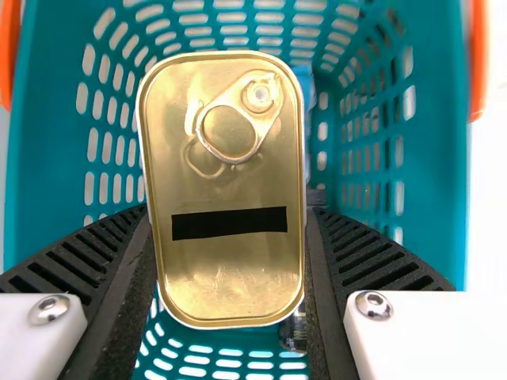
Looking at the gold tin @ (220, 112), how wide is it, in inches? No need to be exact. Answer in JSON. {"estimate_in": 2}
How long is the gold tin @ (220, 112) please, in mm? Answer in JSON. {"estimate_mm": 101}
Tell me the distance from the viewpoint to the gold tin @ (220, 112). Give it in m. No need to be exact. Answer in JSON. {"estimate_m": 0.11}
